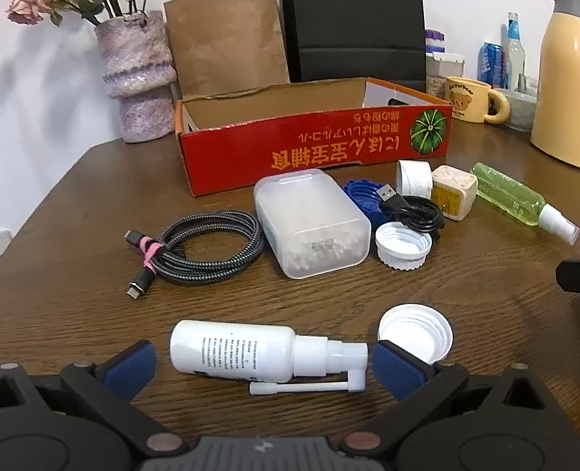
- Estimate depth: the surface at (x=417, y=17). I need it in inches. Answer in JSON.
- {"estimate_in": 20.0}
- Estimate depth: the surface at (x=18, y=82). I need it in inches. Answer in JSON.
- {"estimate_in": 19.9}
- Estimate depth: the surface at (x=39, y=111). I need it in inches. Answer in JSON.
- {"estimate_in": 21.9}
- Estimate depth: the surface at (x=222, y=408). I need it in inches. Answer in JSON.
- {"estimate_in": 5.9}
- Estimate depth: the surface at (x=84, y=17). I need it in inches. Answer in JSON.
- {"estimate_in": 15.6}
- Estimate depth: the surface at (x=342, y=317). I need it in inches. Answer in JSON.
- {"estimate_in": 7.7}
